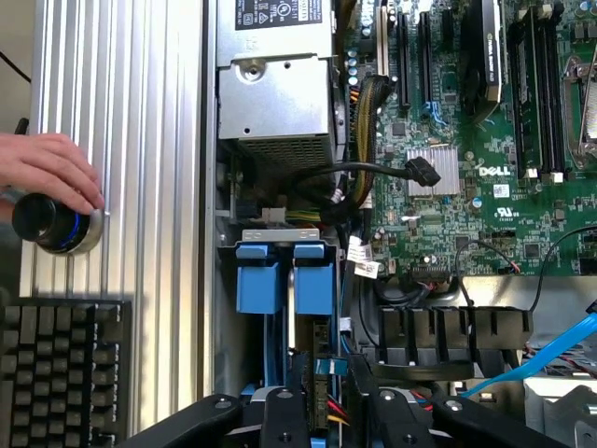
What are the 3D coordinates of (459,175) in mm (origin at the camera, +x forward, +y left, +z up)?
(333, -147, 48)

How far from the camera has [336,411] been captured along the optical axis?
7.58 inches

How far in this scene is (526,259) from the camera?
1.049 ft

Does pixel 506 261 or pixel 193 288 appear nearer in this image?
pixel 506 261

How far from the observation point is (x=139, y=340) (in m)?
0.381

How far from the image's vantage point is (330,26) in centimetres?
20.5

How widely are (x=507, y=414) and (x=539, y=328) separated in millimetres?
121

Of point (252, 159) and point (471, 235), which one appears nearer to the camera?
point (252, 159)

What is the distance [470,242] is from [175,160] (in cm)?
30.6

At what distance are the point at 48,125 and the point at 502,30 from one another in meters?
0.462

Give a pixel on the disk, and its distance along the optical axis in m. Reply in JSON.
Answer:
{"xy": [312, 289], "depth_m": 0.205}

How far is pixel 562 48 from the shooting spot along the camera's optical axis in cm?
32.9

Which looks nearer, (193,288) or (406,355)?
(406,355)

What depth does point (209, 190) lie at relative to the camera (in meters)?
0.203

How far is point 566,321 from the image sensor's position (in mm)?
322

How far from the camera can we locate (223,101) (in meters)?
0.210

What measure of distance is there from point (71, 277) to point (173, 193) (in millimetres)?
147

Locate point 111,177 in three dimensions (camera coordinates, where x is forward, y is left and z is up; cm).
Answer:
(40.3, 20.6, 5.6)
